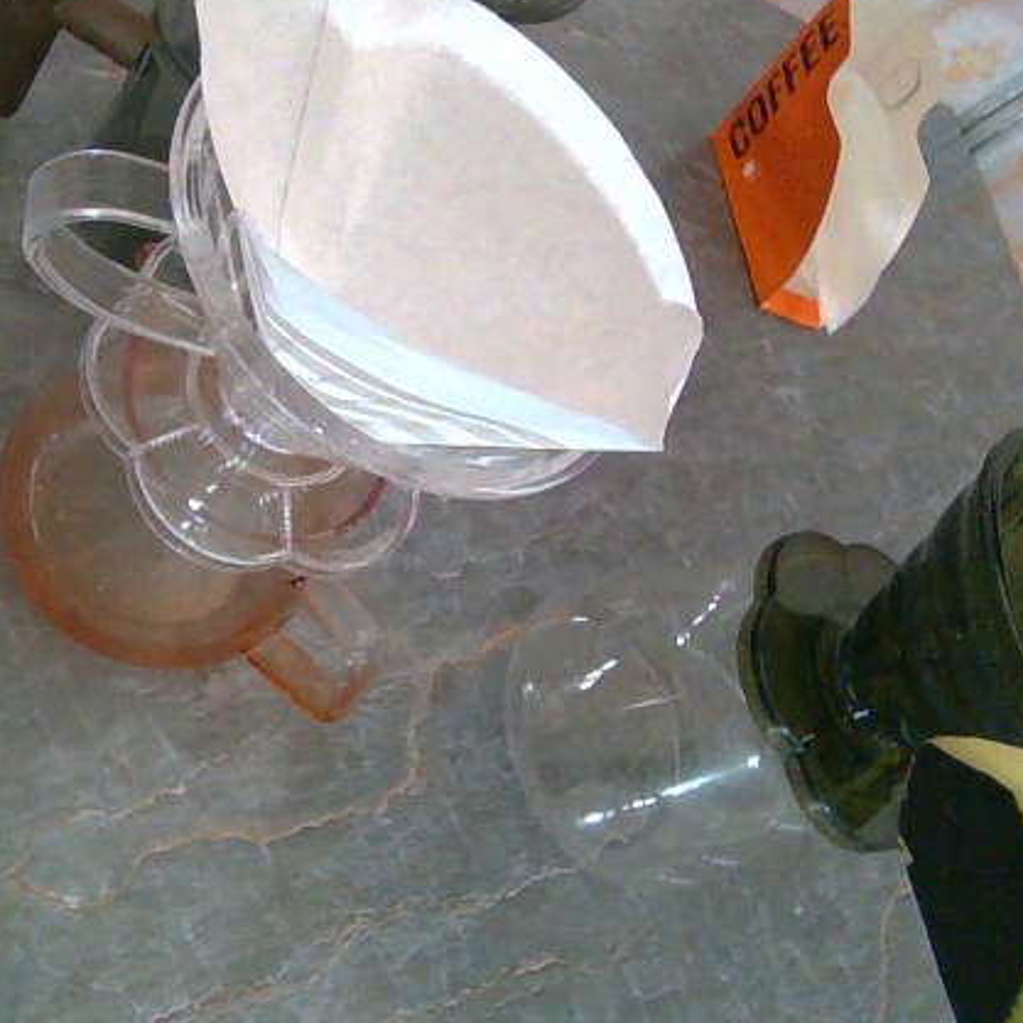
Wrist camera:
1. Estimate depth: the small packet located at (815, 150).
It's roughly 51.6 cm from the lens.
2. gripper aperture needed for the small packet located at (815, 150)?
11.9 cm or so.
